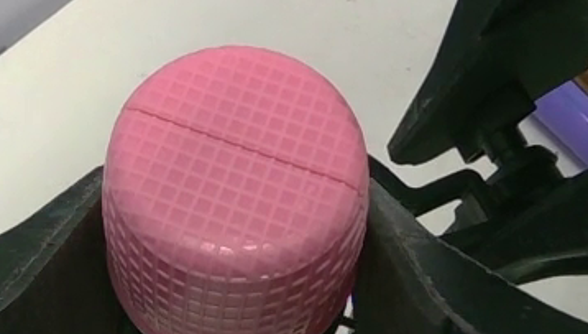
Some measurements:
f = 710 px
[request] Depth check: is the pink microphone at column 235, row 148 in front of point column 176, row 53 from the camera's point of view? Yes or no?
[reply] yes
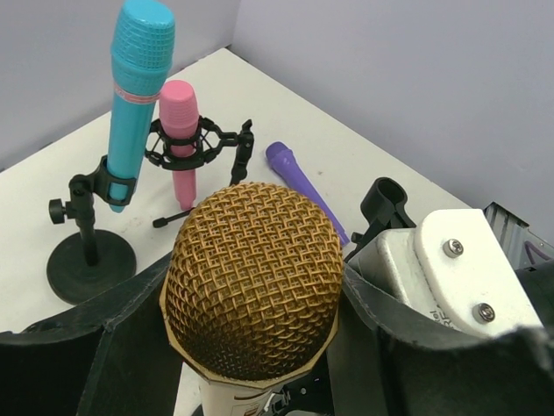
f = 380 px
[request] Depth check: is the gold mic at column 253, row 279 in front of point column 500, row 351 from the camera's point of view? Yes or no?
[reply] no
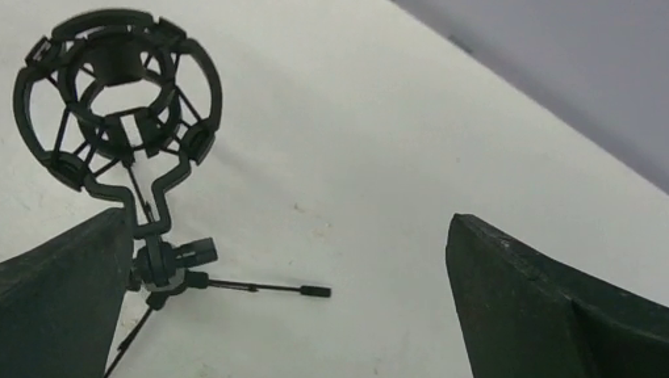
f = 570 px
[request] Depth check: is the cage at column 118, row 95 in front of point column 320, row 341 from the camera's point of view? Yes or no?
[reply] yes
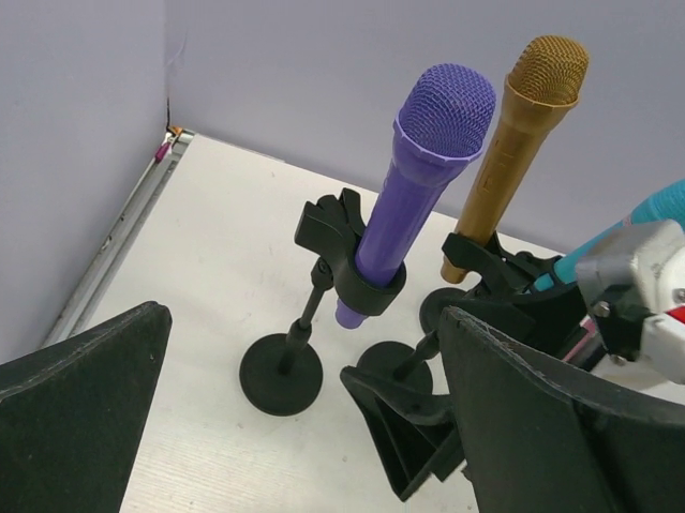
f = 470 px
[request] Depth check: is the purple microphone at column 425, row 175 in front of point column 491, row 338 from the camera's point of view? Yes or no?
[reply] no
